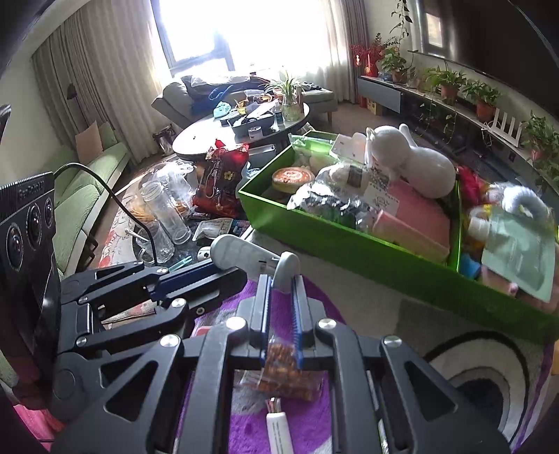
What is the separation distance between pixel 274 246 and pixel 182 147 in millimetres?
909

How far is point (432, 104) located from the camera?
1104 mm

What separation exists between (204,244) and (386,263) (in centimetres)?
48.9

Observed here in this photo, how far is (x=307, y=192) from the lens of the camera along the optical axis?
0.24 meters

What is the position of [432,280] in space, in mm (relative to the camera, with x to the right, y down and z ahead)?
(150, 53, 169)

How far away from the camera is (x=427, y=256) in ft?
0.62

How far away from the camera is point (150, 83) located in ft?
4.92

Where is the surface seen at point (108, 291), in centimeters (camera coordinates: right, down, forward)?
(-10.5, 3.9, 9.4)

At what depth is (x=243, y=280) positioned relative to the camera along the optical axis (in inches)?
5.10

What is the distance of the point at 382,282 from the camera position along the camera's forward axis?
222mm

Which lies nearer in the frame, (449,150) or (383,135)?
(383,135)

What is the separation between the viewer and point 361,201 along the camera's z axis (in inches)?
8.38

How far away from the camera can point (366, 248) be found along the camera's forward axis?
0.20 m

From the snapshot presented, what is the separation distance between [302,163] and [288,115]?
68.2 cm

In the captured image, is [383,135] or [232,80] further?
[232,80]

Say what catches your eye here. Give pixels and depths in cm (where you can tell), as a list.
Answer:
- white tube [278,430]
- green box [349,246]: 21.2 cm
- nut snack bag [287,370]: 16.6 cm
- white plush [416,164]: 20.8 cm

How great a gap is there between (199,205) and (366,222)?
1.853ft

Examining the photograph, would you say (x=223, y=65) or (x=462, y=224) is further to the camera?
(x=223, y=65)
